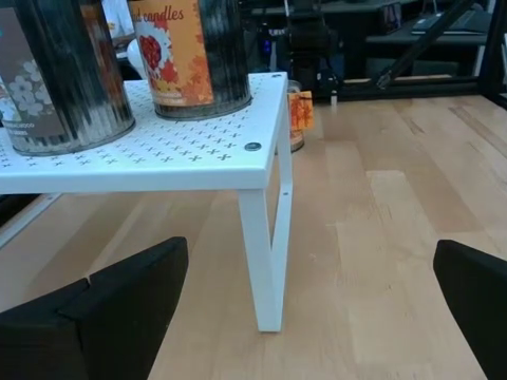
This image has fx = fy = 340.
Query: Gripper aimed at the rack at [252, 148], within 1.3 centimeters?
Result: no
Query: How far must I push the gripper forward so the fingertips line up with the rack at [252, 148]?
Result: approx. 93 millimeters
